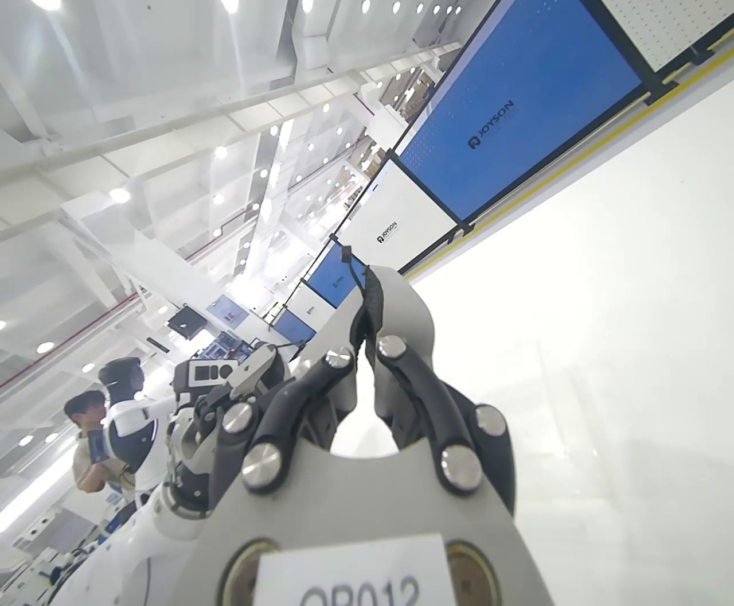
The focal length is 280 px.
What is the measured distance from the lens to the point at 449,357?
374 millimetres

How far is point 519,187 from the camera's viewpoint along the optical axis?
6.748 feet

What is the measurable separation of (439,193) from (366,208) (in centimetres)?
73.0

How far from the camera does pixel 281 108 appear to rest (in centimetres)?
573.0

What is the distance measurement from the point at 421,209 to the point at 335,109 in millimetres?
6467

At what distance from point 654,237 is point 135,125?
6790 millimetres

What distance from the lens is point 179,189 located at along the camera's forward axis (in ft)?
17.397

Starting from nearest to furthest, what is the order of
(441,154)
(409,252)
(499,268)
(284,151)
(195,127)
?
(499,268) → (441,154) → (409,252) → (195,127) → (284,151)

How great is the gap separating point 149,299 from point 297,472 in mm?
7659

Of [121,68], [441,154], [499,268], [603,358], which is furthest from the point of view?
[121,68]

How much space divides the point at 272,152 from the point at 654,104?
7.039 m

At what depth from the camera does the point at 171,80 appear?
4.470m

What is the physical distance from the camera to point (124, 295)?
19.459 ft

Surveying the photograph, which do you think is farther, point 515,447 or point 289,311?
point 289,311

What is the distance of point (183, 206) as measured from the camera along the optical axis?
5.592 metres

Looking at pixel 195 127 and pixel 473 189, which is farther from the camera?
pixel 195 127

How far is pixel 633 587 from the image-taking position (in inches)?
4.74

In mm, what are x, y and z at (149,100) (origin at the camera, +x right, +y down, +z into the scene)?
(-3879, -3295, 4428)

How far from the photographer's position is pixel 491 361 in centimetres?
30.4

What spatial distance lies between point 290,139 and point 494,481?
7.644m

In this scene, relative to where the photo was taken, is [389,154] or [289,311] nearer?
[389,154]

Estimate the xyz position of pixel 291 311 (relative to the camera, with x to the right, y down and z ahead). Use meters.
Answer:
(-1.212, 0.332, 3.964)

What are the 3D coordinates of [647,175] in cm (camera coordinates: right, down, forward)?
(32.2, -13.3, 30.2)
